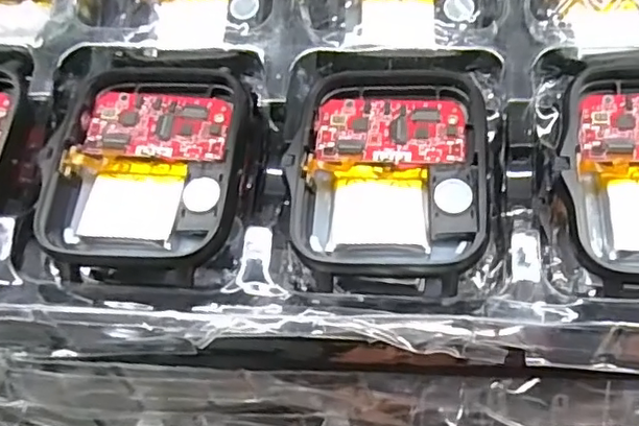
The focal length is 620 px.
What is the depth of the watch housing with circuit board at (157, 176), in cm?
12.8
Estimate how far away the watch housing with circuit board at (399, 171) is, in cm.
12.3
